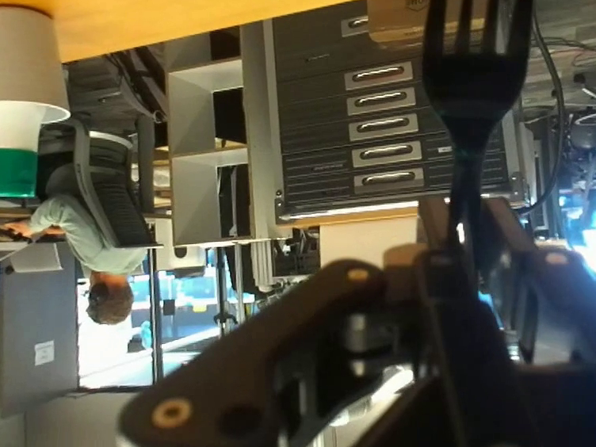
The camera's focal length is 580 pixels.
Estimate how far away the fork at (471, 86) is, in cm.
15.2
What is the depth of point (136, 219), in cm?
265.4
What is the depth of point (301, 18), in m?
1.704
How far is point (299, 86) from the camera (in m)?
1.694
